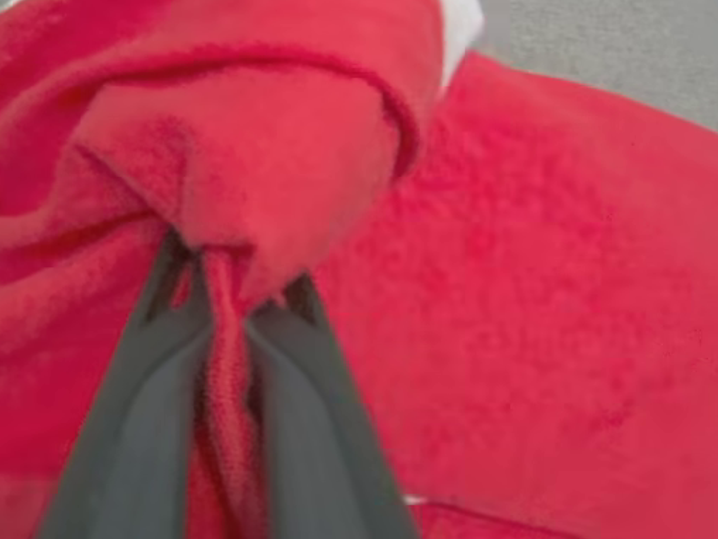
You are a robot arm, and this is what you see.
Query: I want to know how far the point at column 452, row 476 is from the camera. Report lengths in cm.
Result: The camera is 18.4 cm from the point at column 452, row 476.
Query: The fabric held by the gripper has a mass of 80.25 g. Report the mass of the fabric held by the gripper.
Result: The fabric held by the gripper has a mass of 80.25 g.
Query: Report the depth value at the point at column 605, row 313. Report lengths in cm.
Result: It's about 21.1 cm away.
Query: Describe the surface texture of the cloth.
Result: The cloth has a soft, fuzzy, slightly mottled texture.
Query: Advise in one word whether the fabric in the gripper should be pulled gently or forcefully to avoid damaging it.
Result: Gently
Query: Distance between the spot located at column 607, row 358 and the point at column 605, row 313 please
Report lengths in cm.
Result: 1.3 cm
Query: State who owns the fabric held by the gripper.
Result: Can't tell from the photo.
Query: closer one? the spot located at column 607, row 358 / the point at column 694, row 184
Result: The spot located at column 607, row 358 is nearer the lens.
